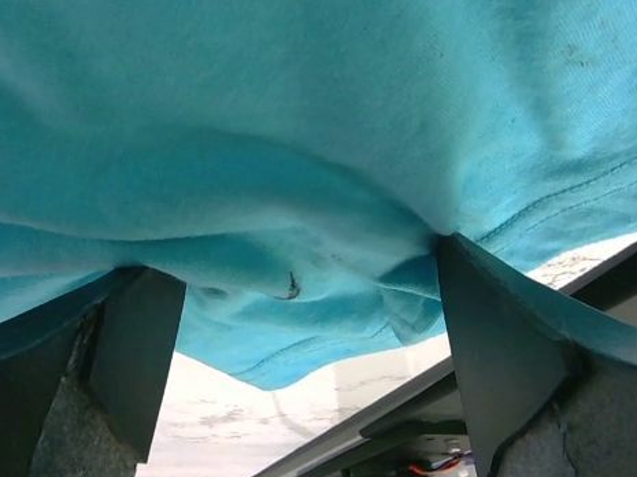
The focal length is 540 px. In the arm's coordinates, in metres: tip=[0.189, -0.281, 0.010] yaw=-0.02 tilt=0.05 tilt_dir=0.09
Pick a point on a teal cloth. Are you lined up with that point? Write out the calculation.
Teal cloth: at (244, 69)
Spot straight below the gripper: (308, 241)
Gap right in the picture ~ -0.011 m
Gap up in the picture ~ 0.063 m
Picture right, in the arm's axes = (cos(yaw), sin(yaw)) = (cos(-0.02), sin(-0.02)) = (1.000, -0.020)
Picture up, in the arm's axes = (-sin(yaw), cos(yaw)) = (0.020, 1.000)
Move = gap right * picture right + gap up * picture up = -0.011 * (1.000, -0.020) + 0.063 * (0.020, 1.000) = (-0.010, 0.063) m
Goal = tip + move = (0.189, -0.281) + (-0.010, 0.063) = (0.179, -0.218) m
Distance to move = sqrt((-0.010)**2 + 0.063**2) = 0.064 m
Lined up (within 0.02 m)? 0.064 >= 0.02, so no
